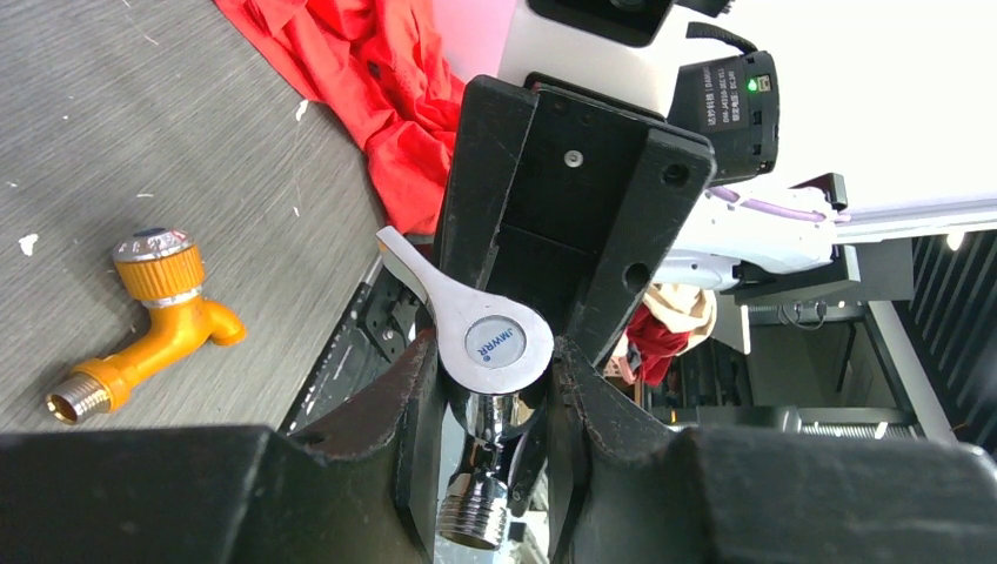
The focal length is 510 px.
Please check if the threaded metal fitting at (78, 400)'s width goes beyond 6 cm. no
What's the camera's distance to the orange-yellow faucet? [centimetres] about 25.6 cm
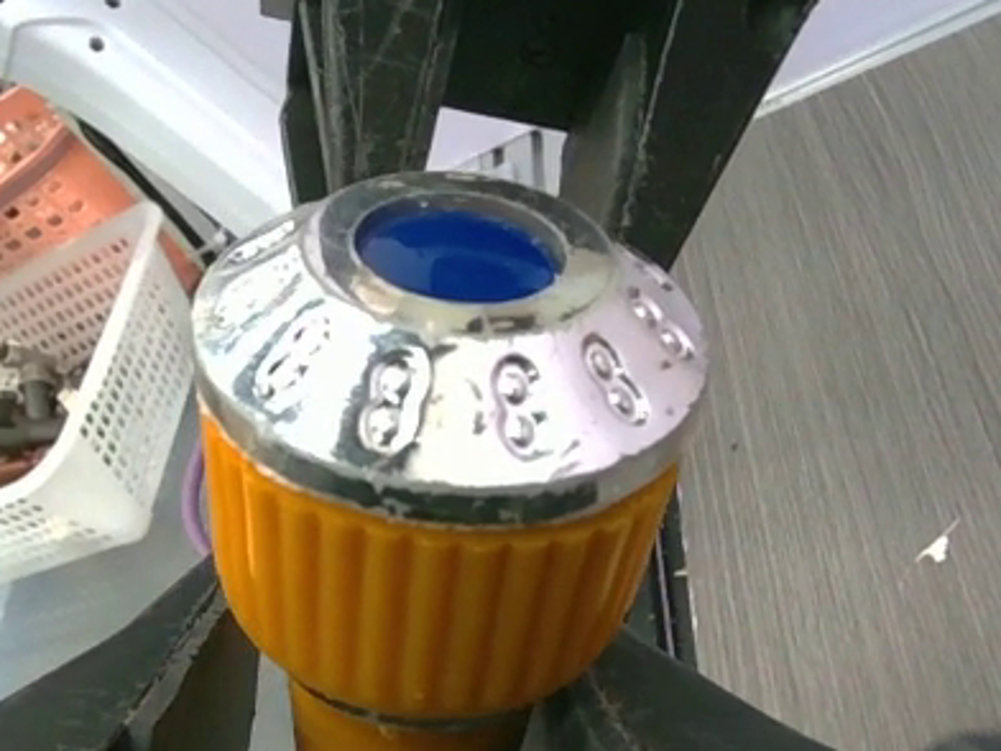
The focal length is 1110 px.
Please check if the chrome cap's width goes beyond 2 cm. yes
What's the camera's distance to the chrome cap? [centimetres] about 8.6 cm
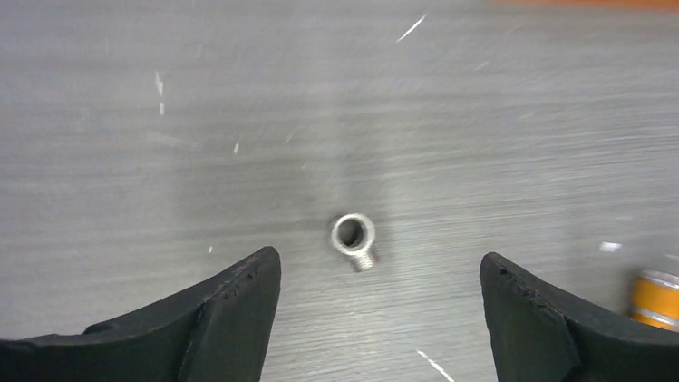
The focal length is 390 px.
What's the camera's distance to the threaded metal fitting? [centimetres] about 29.3 cm
